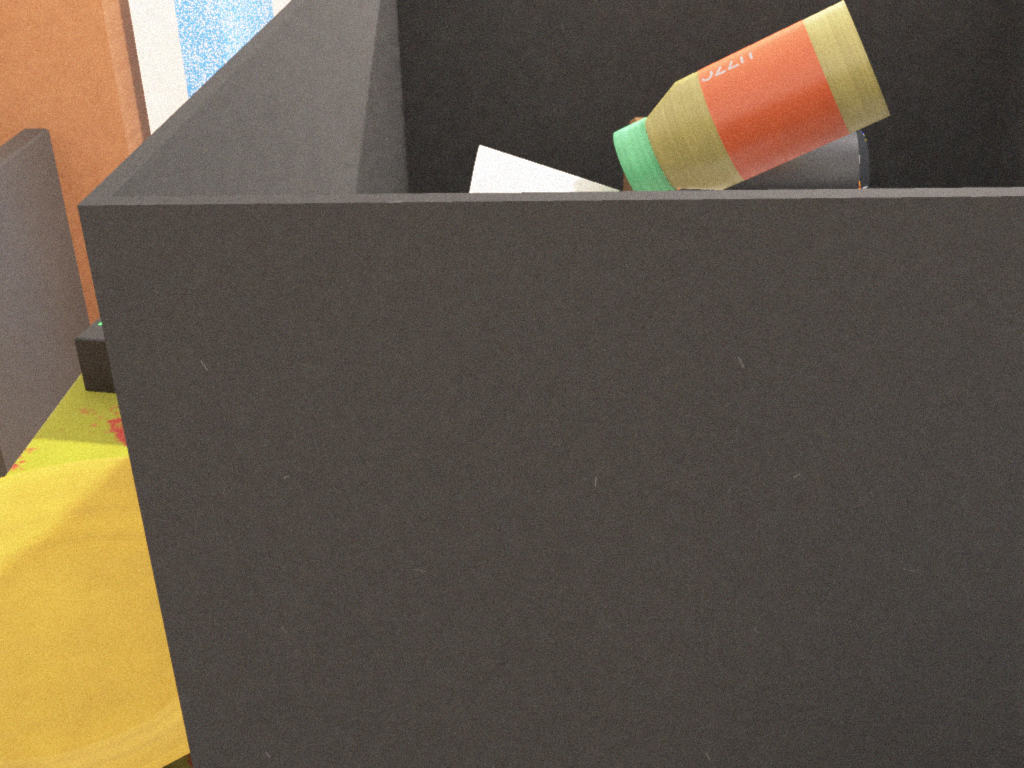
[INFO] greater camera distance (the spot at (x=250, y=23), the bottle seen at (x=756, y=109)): The spot at (x=250, y=23).
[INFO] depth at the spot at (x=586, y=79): 565 mm.
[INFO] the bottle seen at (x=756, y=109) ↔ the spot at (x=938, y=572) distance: 236 mm.
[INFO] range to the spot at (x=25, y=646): 415 mm.
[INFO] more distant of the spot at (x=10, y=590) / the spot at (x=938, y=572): The spot at (x=10, y=590).
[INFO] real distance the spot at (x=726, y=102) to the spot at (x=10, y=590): 325 mm.
